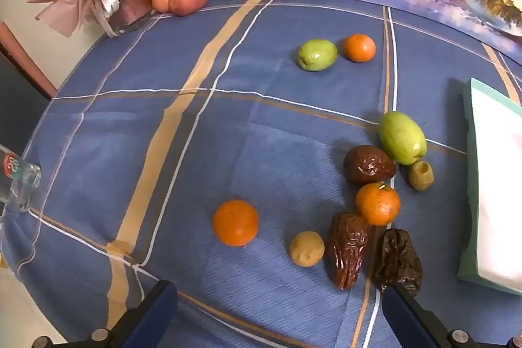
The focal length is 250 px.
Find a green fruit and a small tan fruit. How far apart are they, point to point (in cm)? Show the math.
Green fruit: pixel (401, 136), depth ≈ 17.8 cm
Small tan fruit: pixel (305, 247), depth ≈ 17.4 cm
Offset in the image plane ≈ 11.9 cm
Depth offset = 17.8 − 17.4 = 0.4 cm
Straight-line distance = √(offset in the image plane² + depth offset²) = √(11.9² + 0.4²) = 11.9 cm
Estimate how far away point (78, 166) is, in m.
0.248
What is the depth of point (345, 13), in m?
0.279
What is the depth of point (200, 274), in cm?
19.3
